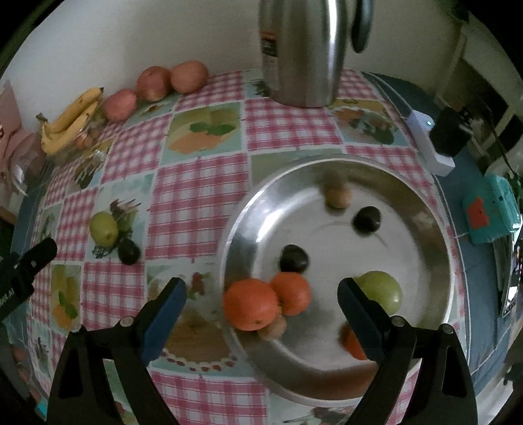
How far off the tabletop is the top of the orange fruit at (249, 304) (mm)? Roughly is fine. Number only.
51
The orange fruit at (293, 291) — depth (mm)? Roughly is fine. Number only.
141
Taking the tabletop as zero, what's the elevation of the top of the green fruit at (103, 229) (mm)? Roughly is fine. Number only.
33
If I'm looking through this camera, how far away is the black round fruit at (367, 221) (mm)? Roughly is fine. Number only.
173
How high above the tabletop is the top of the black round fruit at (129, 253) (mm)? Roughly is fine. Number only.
20
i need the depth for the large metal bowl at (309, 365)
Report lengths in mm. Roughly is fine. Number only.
141
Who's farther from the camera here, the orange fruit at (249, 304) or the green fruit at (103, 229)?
green fruit
